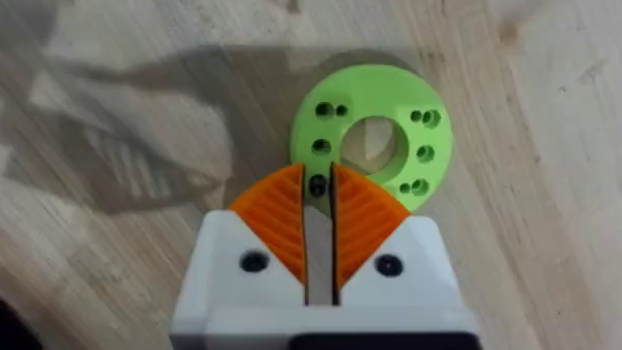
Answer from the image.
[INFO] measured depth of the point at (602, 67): 229 millimetres
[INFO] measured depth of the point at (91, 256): 213 millimetres
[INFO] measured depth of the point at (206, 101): 199 millimetres
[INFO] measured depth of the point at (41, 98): 186 millimetres
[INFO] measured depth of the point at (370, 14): 199 millimetres
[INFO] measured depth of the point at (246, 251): 144 millimetres
